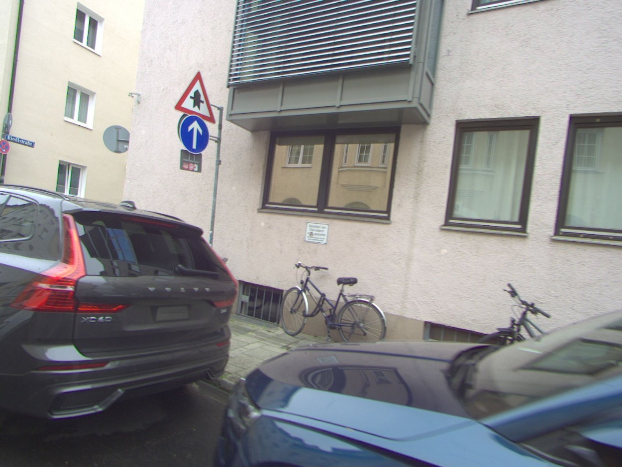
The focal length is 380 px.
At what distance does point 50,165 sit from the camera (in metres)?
13.5

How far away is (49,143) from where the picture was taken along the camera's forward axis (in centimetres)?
1343

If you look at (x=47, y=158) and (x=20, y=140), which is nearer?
(x=20, y=140)

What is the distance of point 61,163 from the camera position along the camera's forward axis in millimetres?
14114

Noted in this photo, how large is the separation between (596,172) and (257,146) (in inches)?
187

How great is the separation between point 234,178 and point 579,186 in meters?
5.02

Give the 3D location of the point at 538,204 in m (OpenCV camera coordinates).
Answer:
(2.61, -0.32, 4.49)

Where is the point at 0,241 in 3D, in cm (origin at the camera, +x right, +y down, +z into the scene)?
(-199, 5, 240)

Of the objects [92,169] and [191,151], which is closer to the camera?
[191,151]

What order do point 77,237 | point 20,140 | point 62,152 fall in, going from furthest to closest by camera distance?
point 62,152 → point 20,140 → point 77,237

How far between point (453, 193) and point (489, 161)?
2.16ft

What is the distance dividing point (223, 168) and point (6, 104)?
1013cm

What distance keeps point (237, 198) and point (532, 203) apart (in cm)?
446

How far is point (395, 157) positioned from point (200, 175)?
350 centimetres

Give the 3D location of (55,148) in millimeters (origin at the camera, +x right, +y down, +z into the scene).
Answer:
(-9175, -2922, 13641)

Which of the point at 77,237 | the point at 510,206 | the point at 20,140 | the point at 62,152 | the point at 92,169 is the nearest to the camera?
the point at 77,237

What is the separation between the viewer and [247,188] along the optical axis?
21.7ft

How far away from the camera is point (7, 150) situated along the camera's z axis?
1167 cm

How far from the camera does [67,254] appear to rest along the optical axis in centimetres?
224

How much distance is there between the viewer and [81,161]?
14510mm

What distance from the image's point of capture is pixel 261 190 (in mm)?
6477

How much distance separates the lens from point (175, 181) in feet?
24.7

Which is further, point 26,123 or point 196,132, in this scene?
point 26,123
